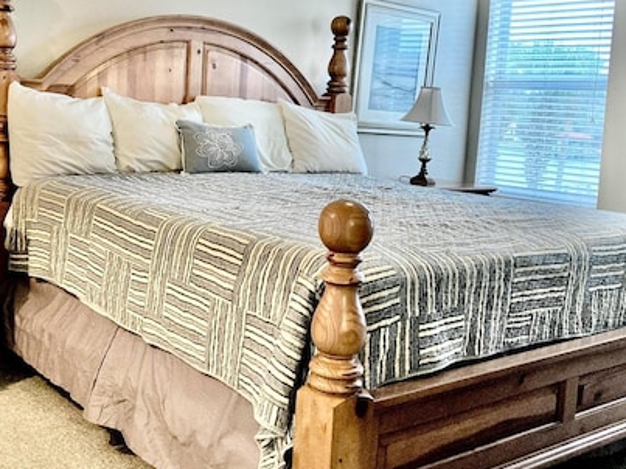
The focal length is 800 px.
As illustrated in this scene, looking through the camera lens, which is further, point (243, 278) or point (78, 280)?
point (78, 280)

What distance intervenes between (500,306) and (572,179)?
10.3 feet

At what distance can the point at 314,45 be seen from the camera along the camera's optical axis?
4568mm

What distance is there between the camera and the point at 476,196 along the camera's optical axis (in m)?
3.45

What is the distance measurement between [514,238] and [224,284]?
873 mm

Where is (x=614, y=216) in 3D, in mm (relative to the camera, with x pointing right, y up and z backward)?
(1075, 67, -2932)

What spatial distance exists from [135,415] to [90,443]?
297 millimetres

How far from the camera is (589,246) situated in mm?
2431

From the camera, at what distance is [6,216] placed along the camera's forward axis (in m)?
3.21

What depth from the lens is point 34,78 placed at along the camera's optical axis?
3.45 m

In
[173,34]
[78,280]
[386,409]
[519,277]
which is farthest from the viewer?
[173,34]

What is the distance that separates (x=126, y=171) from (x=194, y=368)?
1435 mm

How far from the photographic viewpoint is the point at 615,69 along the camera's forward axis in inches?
189

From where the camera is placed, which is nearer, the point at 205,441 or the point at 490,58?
the point at 205,441

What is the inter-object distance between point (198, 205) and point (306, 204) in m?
0.41

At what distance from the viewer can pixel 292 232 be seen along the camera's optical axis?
82.7 inches

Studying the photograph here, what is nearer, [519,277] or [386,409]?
[386,409]

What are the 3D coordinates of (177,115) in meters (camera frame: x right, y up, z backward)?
(-0.62, 0.54, -3.59)

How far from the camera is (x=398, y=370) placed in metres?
1.90

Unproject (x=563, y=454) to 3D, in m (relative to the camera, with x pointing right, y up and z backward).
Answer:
(0.70, -0.62, -2.33)

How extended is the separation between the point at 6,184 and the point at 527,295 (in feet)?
7.19

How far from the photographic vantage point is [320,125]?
4.11 meters

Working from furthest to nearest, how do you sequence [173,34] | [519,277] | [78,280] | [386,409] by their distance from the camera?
[173,34] → [78,280] → [519,277] → [386,409]
